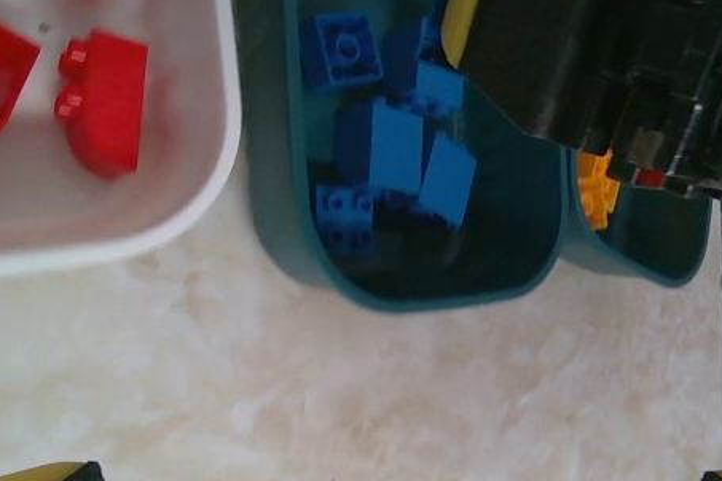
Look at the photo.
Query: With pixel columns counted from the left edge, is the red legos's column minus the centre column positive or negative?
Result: Negative
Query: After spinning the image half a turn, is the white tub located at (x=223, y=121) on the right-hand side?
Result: Yes
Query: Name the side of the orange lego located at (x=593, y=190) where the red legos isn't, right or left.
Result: Right
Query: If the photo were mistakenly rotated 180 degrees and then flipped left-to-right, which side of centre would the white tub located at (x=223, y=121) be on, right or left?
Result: Left
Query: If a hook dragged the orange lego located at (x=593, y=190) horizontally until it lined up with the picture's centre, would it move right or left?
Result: Left
